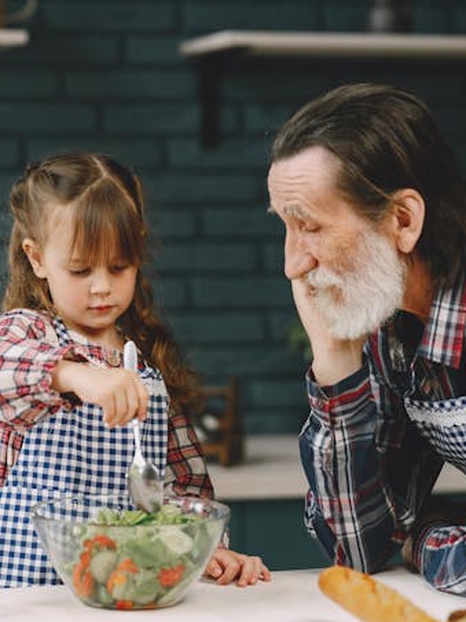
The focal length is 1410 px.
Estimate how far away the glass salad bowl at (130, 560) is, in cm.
173.9
